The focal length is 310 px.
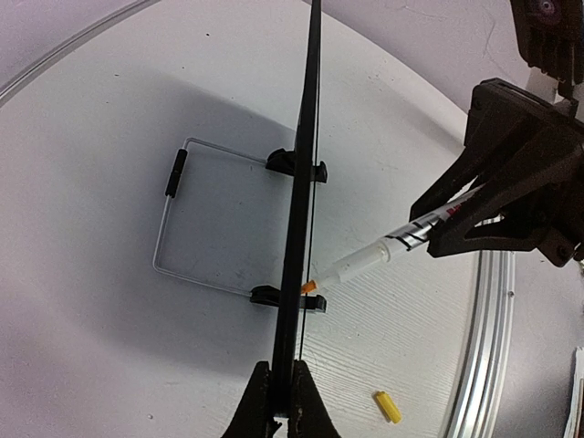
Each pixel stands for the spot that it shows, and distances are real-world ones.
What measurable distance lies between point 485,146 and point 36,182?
0.383 m

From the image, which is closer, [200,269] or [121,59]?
[200,269]

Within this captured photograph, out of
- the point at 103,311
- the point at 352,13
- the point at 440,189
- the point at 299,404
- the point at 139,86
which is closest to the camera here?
the point at 299,404

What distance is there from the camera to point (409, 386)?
30.4 cm

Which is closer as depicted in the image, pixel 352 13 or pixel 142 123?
pixel 142 123

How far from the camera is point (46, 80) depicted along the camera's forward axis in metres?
0.308

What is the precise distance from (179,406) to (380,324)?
229 millimetres

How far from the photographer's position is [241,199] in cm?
33.5

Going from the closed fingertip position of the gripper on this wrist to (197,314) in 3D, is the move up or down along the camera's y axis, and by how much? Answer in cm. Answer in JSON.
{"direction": "down", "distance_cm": 4.1}

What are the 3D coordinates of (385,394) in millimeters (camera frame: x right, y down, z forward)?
(110, 196, 285)

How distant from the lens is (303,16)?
0.559m

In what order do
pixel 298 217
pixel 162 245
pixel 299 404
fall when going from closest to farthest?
1. pixel 299 404
2. pixel 298 217
3. pixel 162 245

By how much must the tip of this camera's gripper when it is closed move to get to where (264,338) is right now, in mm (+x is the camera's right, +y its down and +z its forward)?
(-20, 67, 186)

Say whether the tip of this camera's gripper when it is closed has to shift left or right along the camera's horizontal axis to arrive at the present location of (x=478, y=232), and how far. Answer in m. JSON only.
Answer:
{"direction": "right", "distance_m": 0.082}

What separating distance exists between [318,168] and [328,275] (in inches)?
11.25

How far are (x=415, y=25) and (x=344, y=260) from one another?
679mm

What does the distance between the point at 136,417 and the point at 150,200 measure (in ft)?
0.691

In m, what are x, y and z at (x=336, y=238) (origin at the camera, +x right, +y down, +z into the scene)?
(0.060, 0.029, 0.354)

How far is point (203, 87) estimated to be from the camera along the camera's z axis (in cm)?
38.6

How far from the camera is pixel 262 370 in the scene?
0.271 feet

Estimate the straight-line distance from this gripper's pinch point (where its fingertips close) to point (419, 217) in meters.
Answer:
0.078

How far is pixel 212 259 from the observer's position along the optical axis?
29.6 centimetres

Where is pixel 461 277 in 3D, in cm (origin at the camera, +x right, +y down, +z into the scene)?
(26.1, 9.5, 40.1)

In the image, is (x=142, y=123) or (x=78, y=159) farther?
(x=142, y=123)

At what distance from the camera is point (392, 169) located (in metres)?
0.441

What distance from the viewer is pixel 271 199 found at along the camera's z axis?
0.348m

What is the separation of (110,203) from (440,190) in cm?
29.1
